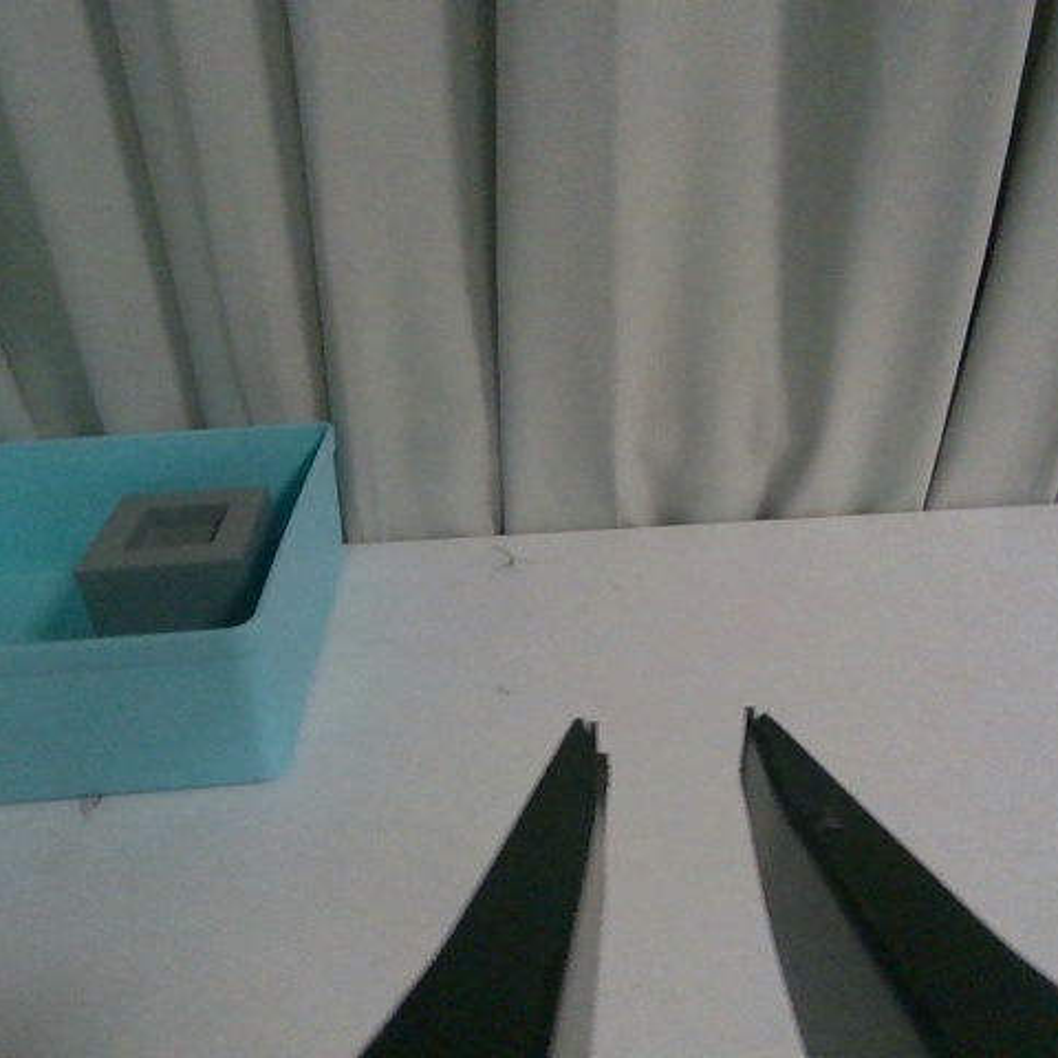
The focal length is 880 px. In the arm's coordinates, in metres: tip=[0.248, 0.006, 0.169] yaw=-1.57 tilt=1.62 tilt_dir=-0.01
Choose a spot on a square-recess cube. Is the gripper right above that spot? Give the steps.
Square-recess cube: pixel (173, 563)
Spot straight below the gripper: below the picture
Error right in the picture ≈ -0.225 m
Error up in the picture ≈ 0.337 m
Picture right, in the arm's axes = (cos(yaw), sin(yaw)) = (cos(-1.57), sin(-1.57)) = (0.001, -1.000)
Picture up, in the arm's axes = (-sin(yaw), cos(yaw)) = (1.000, 0.001)
Move = error right × picture right + error up × picture up = -0.225 × (0.001, -1.000) + 0.337 × (1.000, 0.001) = (0.337, 0.225) m
Goal = tip + move = (0.248, 0.006) + (0.337, 0.225) = (0.585, 0.231) m
Length of the move = √(0.337² + 0.225²) = 0.405 m
Lined up (within 0.02 m)? 0.405 ≥ 0.02, so no
